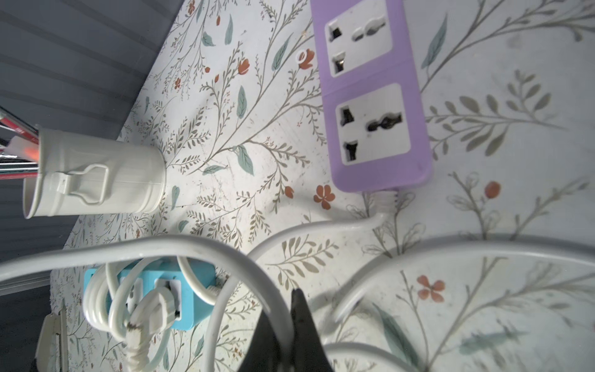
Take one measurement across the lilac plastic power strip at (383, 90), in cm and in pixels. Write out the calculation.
Actual size ≈ 4.9 cm
Edge pixels: (322, 98), (418, 86)
Apparent size = √((418 − 322)² + (98 − 86)²) = 97 px
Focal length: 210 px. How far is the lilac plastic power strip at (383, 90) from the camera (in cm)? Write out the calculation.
Distance = focal length × actual size / apparent size = 210 × 4.9 / 97 = 10.6 cm
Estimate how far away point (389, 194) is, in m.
0.127
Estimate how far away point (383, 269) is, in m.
0.124
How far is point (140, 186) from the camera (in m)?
0.259
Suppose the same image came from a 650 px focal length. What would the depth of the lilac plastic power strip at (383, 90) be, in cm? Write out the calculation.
Distance = focal length × actual size / apparent size = 650 × 4.9 / 97 = 32.8 cm
